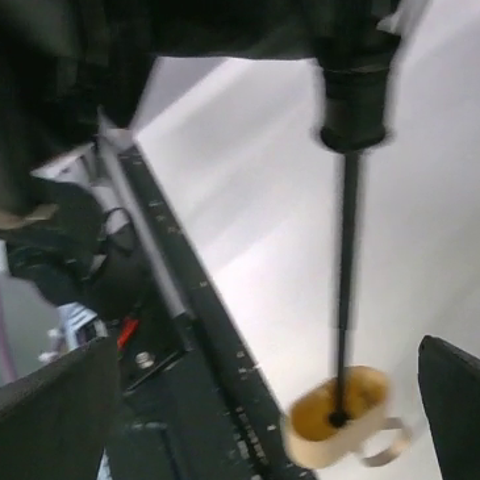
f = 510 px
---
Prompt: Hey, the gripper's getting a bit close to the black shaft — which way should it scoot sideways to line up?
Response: right

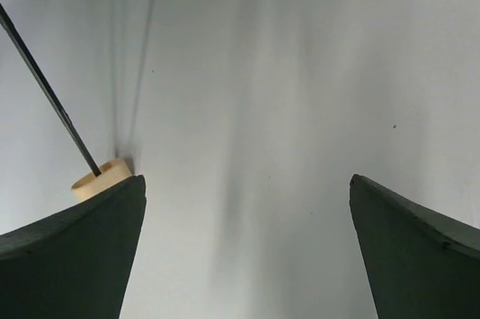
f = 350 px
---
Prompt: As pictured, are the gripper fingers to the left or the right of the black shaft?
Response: right

